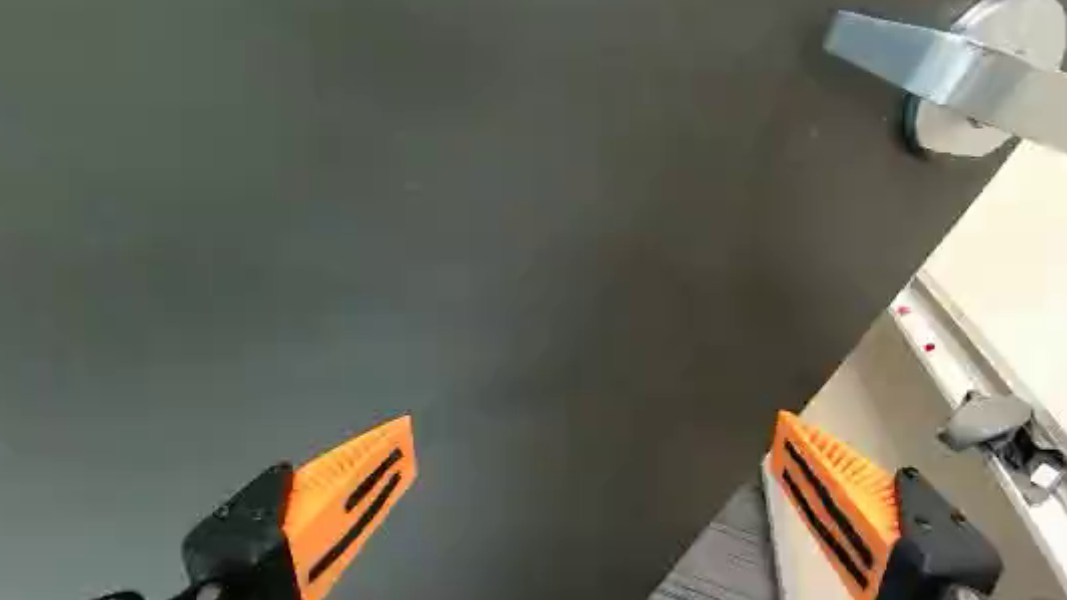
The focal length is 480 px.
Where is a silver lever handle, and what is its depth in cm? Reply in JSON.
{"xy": [987, 81], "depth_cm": 17.4}
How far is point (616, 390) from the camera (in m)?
0.333
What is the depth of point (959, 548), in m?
0.108
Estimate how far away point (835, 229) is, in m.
0.291
